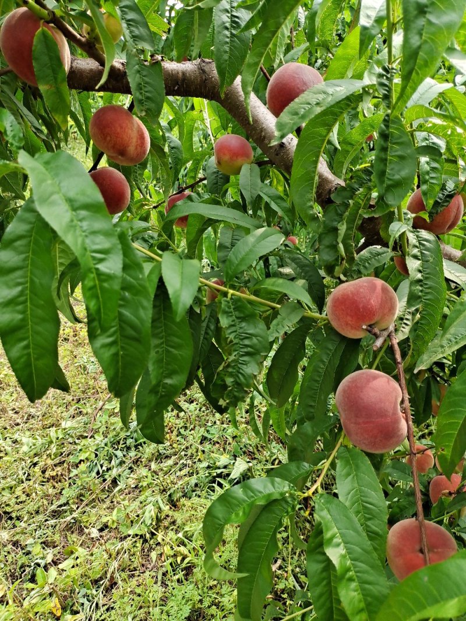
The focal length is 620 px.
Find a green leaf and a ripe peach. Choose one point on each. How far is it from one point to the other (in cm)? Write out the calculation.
Green leaf: at (363, 496), depth ≈ 47.0 cm
Ripe peach: at (371, 410), depth ≈ 51.8 cm
Difference in the image plane ≈ 6.0 cm
Depth difference = 51.8 - 47.0 = 4.8 cm
Total distance = sqrt(difference in the image plane^2 + depth difference^2) = sqrt(6.0^2 + 4.8^2) = 7.7 cm
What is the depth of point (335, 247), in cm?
54.8
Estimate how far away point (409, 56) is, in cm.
34.3
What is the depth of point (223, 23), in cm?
53.2
